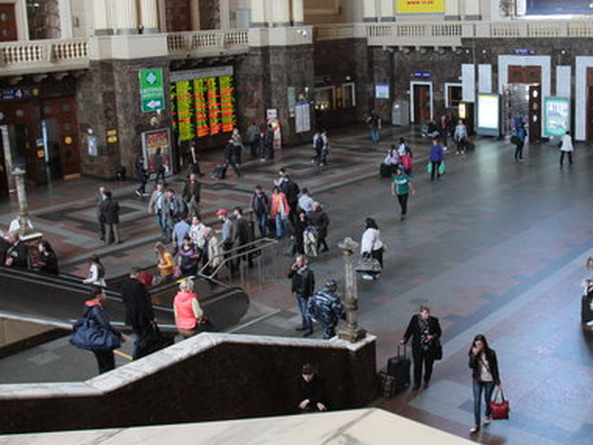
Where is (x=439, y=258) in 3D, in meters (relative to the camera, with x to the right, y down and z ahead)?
(2.97, 0.75, 17.87)

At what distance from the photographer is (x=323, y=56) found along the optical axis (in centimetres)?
3793

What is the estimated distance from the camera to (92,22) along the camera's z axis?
28773 millimetres

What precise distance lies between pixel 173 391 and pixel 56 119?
21.7 m

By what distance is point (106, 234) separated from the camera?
68.8ft

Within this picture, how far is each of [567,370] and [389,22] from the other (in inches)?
1095

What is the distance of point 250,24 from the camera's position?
33.7 meters

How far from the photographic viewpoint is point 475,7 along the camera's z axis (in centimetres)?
3480

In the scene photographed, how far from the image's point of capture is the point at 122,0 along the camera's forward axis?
91.1 feet

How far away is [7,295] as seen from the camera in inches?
440

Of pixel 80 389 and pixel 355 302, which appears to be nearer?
pixel 80 389

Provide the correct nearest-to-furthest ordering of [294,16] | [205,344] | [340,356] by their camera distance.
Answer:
1. [205,344]
2. [340,356]
3. [294,16]

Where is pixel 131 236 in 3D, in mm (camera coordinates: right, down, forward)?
(-4056, 346, 21252)

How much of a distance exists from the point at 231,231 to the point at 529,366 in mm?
7069

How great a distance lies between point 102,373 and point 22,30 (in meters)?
21.1

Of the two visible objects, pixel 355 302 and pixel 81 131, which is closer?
pixel 355 302

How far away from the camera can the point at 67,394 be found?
7341 mm

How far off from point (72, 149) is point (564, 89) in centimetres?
1808

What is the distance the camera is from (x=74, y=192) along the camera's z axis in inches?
1063

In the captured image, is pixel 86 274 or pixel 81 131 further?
pixel 81 131

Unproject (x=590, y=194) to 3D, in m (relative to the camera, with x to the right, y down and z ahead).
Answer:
(8.05, -0.77, 23.40)

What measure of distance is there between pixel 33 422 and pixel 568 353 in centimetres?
846

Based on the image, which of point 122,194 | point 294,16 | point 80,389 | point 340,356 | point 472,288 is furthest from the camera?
point 294,16
